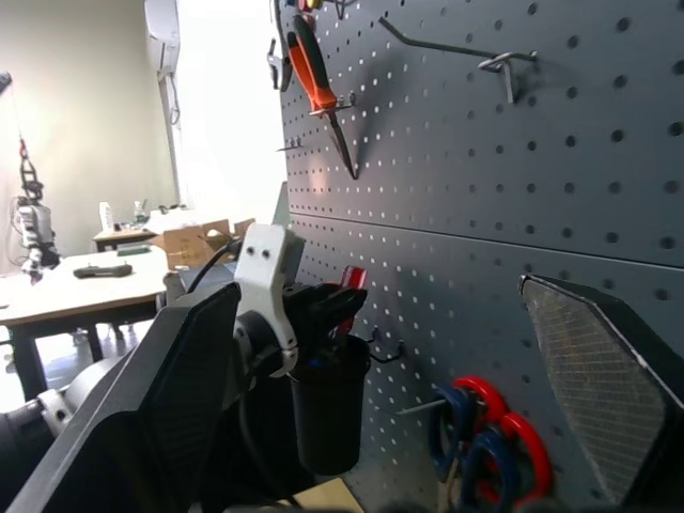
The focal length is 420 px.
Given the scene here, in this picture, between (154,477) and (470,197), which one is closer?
(154,477)

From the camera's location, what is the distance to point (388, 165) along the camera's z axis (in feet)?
1.221

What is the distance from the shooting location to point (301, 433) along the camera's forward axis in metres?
0.393

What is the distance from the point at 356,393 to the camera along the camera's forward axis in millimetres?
387

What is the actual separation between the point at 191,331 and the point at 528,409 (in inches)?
9.98

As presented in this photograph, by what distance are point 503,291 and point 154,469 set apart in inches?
9.62

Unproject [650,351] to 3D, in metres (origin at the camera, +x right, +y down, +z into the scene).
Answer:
(0.051, 0.015, 0.067)

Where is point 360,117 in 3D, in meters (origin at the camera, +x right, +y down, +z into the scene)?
(0.023, -0.133, 0.404)

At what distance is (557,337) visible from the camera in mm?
91

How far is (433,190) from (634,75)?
0.151 meters

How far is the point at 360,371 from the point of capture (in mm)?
387

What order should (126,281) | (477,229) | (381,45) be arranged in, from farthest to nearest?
(126,281), (381,45), (477,229)

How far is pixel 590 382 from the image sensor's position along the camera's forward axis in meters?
0.078

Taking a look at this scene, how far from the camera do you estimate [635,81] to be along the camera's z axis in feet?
0.600

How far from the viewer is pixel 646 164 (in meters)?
0.184

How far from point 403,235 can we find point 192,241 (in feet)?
3.351

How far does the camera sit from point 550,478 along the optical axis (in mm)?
256

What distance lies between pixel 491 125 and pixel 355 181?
19.6 centimetres

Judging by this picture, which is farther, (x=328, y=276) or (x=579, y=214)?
(x=328, y=276)

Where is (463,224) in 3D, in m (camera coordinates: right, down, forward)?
(0.088, -0.022, 0.295)

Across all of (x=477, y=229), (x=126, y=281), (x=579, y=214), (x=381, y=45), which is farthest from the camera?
(x=126, y=281)

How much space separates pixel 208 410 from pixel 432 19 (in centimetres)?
29.9

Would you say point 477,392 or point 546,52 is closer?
point 546,52
